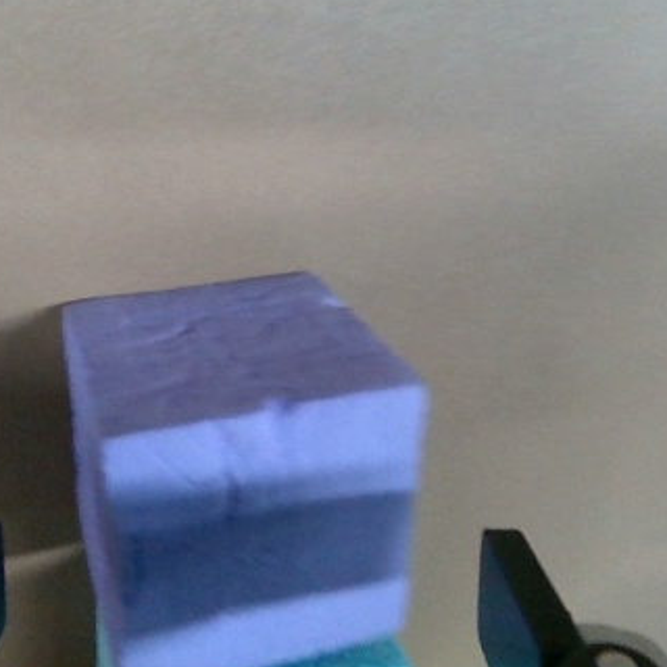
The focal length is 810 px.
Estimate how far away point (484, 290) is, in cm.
22.1
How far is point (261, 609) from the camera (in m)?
0.15
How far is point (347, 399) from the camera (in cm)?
14.1
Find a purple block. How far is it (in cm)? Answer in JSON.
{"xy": [249, 422], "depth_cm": 13.5}
